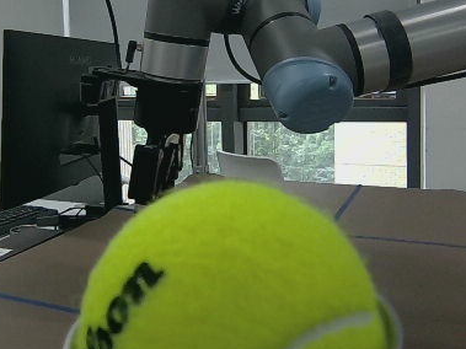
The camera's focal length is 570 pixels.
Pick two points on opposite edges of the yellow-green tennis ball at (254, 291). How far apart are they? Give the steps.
True size ≈ 8.2 cm
Endpoints: (86, 291), (374, 291)
Size in pixels = 374 - 86 = 288 px
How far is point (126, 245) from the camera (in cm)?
16.3
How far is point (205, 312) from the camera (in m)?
0.147
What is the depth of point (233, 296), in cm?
14.6
